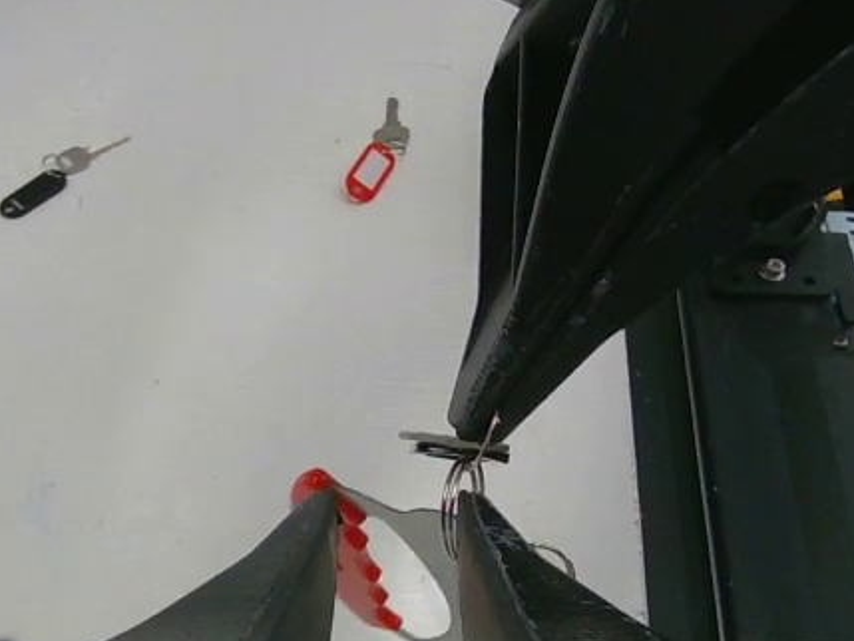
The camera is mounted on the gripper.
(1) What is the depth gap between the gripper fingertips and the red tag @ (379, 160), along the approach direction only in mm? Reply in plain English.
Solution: The forward offset of the red tag @ (379, 160) from the gripper's fingertips along the gripper's pointing direction is 369 mm.
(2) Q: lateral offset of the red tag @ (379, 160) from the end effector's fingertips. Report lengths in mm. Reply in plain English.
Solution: Compared with the fingertips, the red tag @ (379, 160) sits off to the side by 14 mm left.
